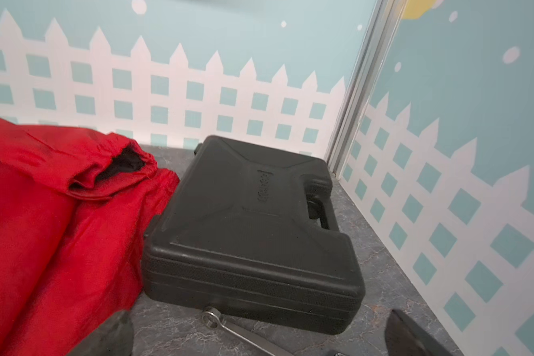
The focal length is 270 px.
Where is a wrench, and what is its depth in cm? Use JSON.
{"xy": [280, 352], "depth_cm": 22.0}
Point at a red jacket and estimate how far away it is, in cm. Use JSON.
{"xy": [5, 217], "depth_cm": 20.8}
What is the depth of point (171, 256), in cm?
21.9
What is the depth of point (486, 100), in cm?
29.3
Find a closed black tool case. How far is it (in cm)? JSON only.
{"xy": [247, 228], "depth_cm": 25.0}
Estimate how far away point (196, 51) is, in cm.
46.3
